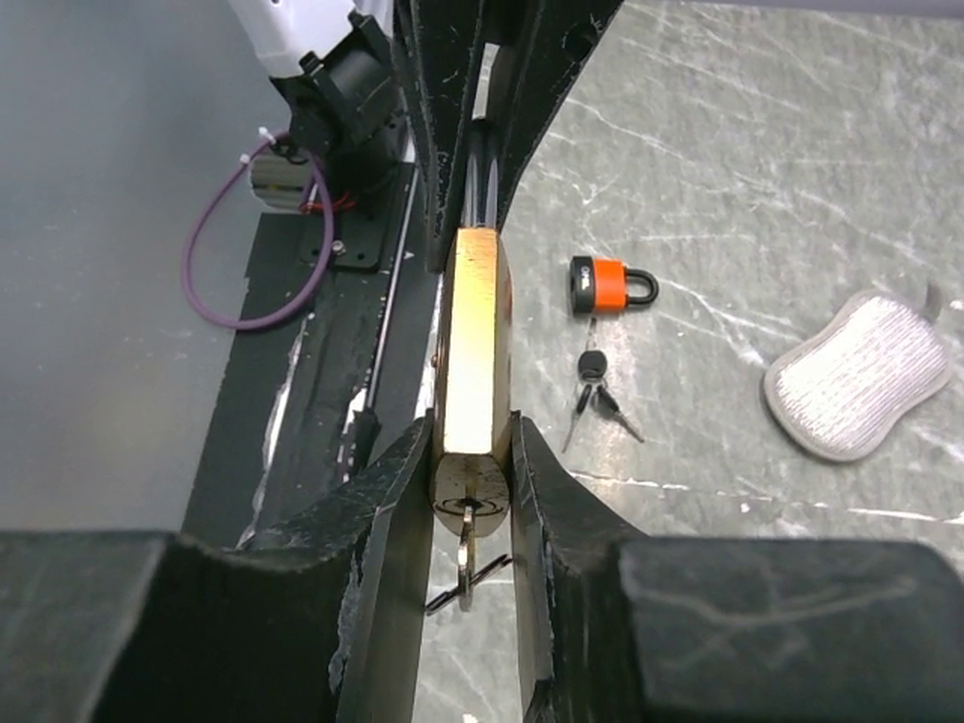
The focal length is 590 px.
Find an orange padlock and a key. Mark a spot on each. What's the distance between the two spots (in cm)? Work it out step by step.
Orange padlock: at (597, 279), depth ≈ 47.7 cm
Key: at (604, 398), depth ≈ 45.7 cm
Gap across the image ≈ 9.4 cm
Depth gap = 47.7 - 45.7 = 2.0 cm
Distance = √(gap across the image² + depth gap²) = √(9.4² + 2.0²) = 9.6 cm
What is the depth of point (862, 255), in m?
0.51
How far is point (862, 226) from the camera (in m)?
0.52
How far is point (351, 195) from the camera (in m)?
0.52
